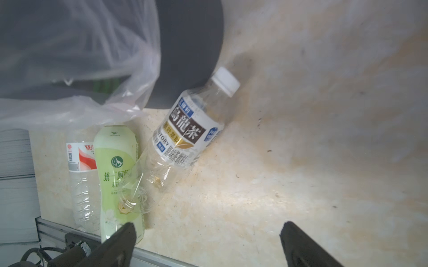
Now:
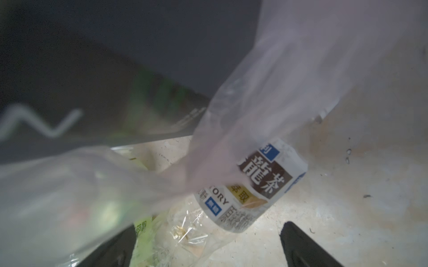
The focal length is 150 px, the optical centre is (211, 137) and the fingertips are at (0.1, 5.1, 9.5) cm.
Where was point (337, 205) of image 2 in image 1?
[252, 158]
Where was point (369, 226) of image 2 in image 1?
[269, 171]
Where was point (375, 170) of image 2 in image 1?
[275, 132]
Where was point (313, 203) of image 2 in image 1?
[238, 157]
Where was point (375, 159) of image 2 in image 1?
[274, 125]
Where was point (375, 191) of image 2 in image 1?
[274, 147]
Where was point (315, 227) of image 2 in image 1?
[239, 174]
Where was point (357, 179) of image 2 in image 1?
[264, 139]
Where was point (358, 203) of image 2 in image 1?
[264, 156]
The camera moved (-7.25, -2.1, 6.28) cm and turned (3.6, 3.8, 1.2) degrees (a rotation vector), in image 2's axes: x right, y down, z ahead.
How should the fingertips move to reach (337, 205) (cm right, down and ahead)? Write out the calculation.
In image 1: (252, 158)
Lens distortion: small
Corrected for the turn = (252, 158) rotated by (-3.6, -3.8, -1.2) degrees = (242, 167)
Shift in x = 242 - 337 = -95 px
Pixels from centre = 242 - 211 = 31 px
Depth = (focal length · move right - pixels from centre · move ahead) / shift = (150 · (-7.25) - 31 · 6.28) / (-95) = (-1087.5 - 194.68) / (-95) = -1282.18 / (-95) = 13.5 cm
Right of the camera ≈ 11.4 cm
Down from the camera ≈ 5.7 cm
From the fingertips = (right, down, depth) - fingertips = (11.4, 5.7, 13.5) - (0.1, 5.1, 9.5) = (11.3, 0.6, 4.0) cm
Is that point where the fingertips would close? no
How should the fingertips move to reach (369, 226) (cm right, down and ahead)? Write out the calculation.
In image 1: (269, 171)
Lens distortion: small
Corrected for the turn = (269, 171) rotated by (-3.6, -3.8, -1.2) degrees = (259, 179)
Shift in x = 259 - 369 = -110 px
Pixels from centre = 259 - 211 = 48 px
Depth = (focal length · move right - pixels from centre · move ahead) / shift = (150 · (-7.25) - 48 · 6.28) / (-110) = (-1087.5 - 301.44) / (-110) = -1388.94 / (-110) = 12.6 cm
Right of the camera ≈ 13.3 cm
Down from the camera ≈ 7.0 cm
From the fingertips = (right, down, depth) - fingertips = (13.3, 7.0, 12.6) - (0.1, 5.1, 9.5) = (13.2, 1.9, 3.1) cm
Is that point where the fingertips would close? no
